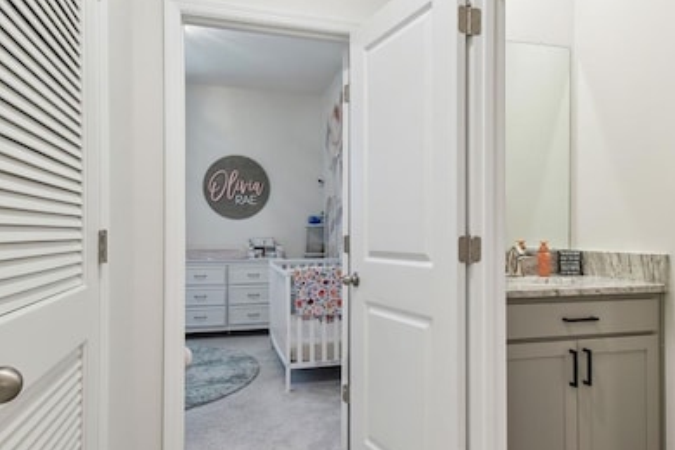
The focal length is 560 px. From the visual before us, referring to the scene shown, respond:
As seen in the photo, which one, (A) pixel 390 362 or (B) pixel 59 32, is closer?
(B) pixel 59 32

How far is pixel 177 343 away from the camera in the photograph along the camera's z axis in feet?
7.92

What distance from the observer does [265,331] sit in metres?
6.29

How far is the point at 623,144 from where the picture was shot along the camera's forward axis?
244 centimetres

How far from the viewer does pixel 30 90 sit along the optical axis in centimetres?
110

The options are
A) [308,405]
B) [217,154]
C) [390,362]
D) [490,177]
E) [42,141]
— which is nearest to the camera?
[42,141]

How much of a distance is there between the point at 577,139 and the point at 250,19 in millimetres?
1653

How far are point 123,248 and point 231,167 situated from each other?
4.69m

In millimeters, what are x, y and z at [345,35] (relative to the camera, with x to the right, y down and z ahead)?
(47, -882, 2676)

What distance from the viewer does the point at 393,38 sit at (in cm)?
215

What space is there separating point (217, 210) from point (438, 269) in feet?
16.8

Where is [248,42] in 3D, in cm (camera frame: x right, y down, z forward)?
(-76, -160, 514)

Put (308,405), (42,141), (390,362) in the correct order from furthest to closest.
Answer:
1. (308,405)
2. (390,362)
3. (42,141)

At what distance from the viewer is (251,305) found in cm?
616

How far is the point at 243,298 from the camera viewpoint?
6.14 m

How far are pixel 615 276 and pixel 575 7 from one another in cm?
136

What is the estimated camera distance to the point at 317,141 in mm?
6891

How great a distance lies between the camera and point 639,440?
2145 millimetres

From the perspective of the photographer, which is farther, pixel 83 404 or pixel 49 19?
pixel 83 404

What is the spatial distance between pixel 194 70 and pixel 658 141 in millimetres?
4941

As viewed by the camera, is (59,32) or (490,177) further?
(490,177)

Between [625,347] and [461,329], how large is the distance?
892 mm

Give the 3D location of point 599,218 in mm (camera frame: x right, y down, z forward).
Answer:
(1254, -29, 2568)
